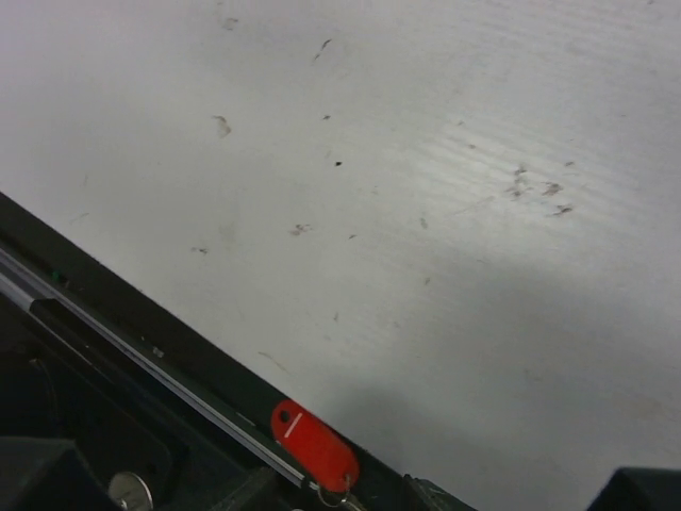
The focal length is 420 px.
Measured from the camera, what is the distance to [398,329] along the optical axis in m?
0.150

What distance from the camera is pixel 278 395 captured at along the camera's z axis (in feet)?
0.564

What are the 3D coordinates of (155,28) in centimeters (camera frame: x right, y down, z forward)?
(-8.3, -10.3, 18.9)

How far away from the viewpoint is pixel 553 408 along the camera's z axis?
131 millimetres

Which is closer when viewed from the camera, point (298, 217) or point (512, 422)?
point (512, 422)

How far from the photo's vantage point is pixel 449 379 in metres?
0.143

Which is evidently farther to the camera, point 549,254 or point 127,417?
point 127,417

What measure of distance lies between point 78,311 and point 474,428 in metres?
0.197

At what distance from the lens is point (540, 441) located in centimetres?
13.3

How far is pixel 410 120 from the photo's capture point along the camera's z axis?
14.4 centimetres

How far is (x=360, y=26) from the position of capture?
0.492ft

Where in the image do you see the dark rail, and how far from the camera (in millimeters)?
(160, 373), 193 millimeters

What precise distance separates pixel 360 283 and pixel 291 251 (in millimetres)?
31

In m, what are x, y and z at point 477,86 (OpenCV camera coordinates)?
(0.045, -0.054, 0.135)

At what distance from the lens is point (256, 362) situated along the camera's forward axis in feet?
0.575

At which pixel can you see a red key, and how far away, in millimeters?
(314, 444), 158 millimeters

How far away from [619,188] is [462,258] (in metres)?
0.049

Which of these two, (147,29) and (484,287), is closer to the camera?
(484,287)

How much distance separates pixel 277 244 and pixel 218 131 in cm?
5.6
